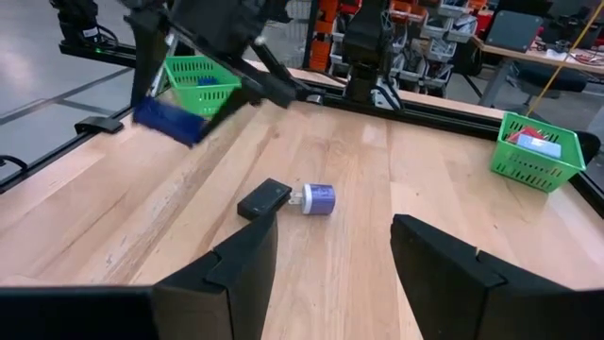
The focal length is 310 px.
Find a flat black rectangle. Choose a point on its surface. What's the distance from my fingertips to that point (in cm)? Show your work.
Where the fingertips would meet: at (333, 224), depth: about 10.9 cm
Flat black rectangle: at (262, 197), depth: about 34.6 cm
Forward = object depth - fingertip depth = 34.6 - 10.9 = 23.7 cm
Right of the fingertips: about -5.7 cm
Down from the fingertips: about 1.1 cm
Straight-line distance = sqrt(forward^2 + right^2 + down^2) = sqrt(23.7^2 + (-5.7)^2 + 1.1^2) = 24.4 cm
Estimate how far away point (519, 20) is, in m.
1.715
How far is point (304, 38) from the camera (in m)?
2.637
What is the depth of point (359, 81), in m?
0.580
